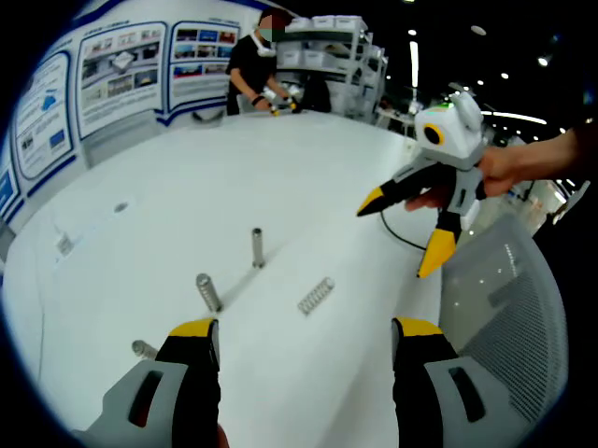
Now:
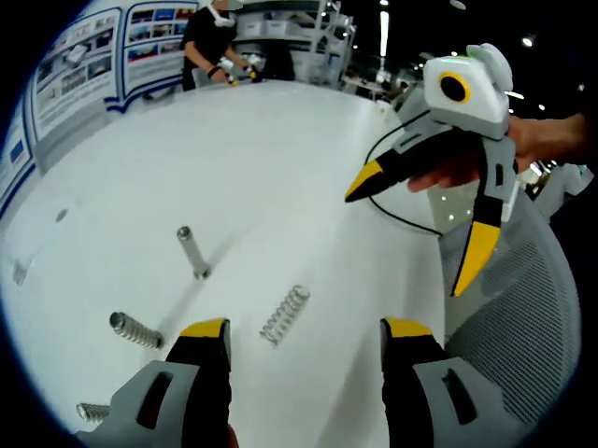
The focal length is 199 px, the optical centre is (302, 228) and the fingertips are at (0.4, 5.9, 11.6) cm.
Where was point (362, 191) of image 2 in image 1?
[368, 209]
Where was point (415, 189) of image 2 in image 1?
[410, 209]
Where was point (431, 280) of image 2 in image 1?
[426, 289]
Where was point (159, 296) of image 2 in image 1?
[222, 277]
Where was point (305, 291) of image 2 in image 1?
[331, 282]
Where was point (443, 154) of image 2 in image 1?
[430, 182]
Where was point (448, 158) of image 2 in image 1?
[433, 185]
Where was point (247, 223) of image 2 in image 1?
[293, 234]
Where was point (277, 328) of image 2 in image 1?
[309, 304]
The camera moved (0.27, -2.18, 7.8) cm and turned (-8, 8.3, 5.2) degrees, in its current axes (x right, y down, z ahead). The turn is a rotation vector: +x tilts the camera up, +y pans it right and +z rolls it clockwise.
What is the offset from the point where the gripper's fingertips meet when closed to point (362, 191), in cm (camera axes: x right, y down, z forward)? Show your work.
Match in image 1: (368, 209)
Lens distortion: too large to triangulate
Depth by eye: about 17.7 cm
Right of the camera: about 5.6 cm
Down from the camera: about -3.4 cm
From the fingertips = (right, down, depth) - fingertips = (5.6, -3.4, 17.7) - (0.4, 5.9, 11.6) = (5.2, -9.3, 6.1) cm
If I closed now, would that point be between the fingertips? no
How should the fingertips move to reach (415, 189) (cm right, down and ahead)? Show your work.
Match in image 1: (410, 209)
Lens distortion: too large to triangulate
Depth by eye: about 18.0 cm
Right of the camera: about 11.8 cm
Down from the camera: about -4.0 cm
From the fingertips = (right, down, depth) - fingertips = (11.8, -4.0, 18.0) - (0.4, 5.9, 11.6) = (11.4, -9.9, 6.4) cm
If I closed now, would that point be between the fingertips? no
